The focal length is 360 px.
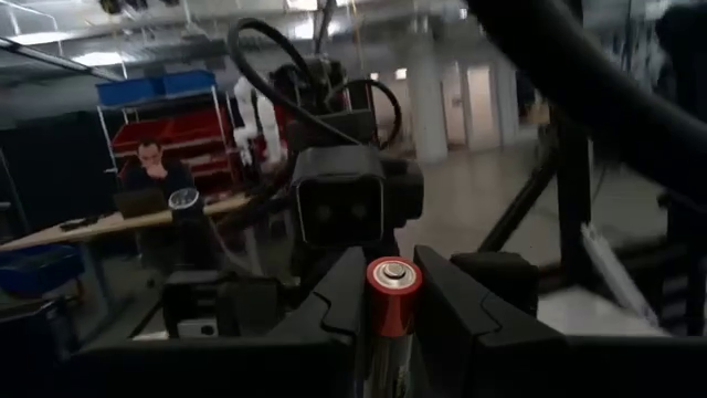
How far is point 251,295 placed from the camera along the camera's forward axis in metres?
0.17

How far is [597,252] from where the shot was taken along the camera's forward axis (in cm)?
52.6

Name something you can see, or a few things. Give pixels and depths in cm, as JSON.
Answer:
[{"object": "battery", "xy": [392, 296], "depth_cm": 8.0}]

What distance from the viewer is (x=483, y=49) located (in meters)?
4.52

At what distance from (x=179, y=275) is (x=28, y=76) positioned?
4948 millimetres

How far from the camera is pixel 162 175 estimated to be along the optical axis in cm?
303.1

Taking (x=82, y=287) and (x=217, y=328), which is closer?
(x=217, y=328)

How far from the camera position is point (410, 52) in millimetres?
4498

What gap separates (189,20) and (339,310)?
179.36 inches

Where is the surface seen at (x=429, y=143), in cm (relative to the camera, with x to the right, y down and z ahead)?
(96.7, -78.1, 472.5)

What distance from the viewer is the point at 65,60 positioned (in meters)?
3.69

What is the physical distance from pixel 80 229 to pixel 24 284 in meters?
0.67

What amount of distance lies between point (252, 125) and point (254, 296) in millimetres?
2475

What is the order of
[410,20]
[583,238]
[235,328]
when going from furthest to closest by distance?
1. [410,20]
2. [583,238]
3. [235,328]

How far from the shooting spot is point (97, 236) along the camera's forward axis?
2.42 metres

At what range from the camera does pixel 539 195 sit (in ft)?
1.72

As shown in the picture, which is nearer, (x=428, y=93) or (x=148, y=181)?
(x=148, y=181)

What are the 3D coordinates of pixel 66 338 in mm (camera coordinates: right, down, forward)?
(-1554, 733, 1903)
